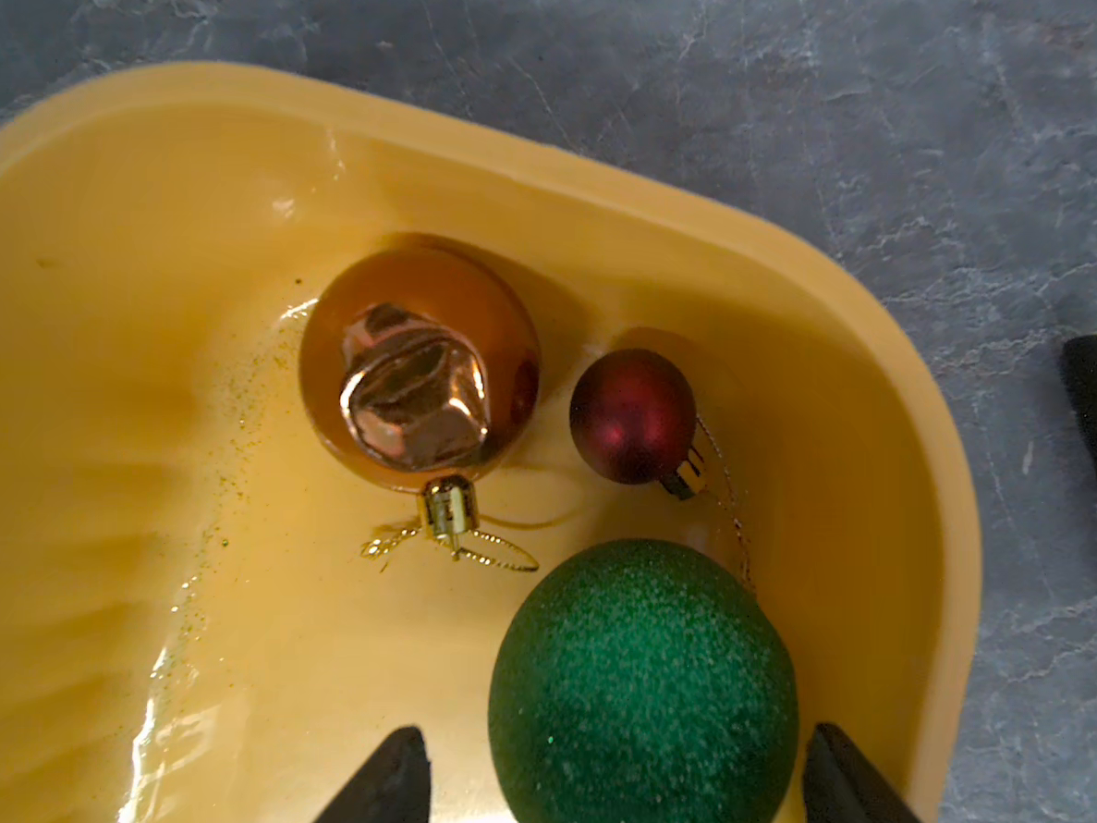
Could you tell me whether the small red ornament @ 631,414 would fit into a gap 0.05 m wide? yes
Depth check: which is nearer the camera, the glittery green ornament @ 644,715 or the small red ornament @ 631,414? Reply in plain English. the glittery green ornament
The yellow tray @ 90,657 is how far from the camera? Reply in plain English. It's roughly 0.130 m from the lens.
